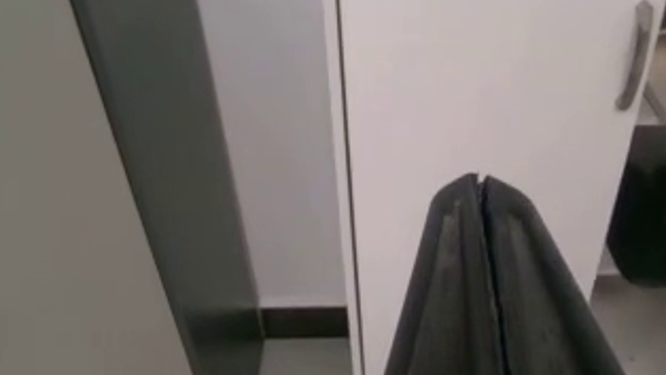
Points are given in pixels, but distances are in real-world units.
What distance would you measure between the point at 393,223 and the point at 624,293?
59.9 cm

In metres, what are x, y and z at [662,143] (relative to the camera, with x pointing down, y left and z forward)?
(-0.067, -0.489, 0.995)

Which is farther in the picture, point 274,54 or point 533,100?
point 274,54

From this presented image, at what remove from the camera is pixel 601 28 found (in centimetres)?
57.2

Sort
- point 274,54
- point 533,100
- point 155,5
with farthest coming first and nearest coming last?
point 274,54
point 155,5
point 533,100

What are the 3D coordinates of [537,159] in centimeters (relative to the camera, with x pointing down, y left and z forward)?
(-2.7, -19.7, 66.2)

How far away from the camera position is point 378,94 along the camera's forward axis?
2.019ft

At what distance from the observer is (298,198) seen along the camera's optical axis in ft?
3.693

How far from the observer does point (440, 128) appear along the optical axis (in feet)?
2.096

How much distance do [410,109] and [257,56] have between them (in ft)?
1.292

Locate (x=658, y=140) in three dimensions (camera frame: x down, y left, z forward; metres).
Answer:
(-0.070, -0.482, 0.994)

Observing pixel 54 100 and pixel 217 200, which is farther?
pixel 217 200

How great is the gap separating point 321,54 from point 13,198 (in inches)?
16.74

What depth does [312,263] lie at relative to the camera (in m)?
1.223

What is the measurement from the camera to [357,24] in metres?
0.575

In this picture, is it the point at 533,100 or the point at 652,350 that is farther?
the point at 652,350

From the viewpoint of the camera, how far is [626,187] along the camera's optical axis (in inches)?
36.86

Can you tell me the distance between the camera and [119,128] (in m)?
0.662

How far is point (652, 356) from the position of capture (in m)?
1.032

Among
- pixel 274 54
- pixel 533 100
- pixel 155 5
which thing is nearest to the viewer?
pixel 533 100

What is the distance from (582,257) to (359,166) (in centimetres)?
27.3

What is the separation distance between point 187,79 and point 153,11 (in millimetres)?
131

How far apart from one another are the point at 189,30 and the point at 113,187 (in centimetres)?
26.3
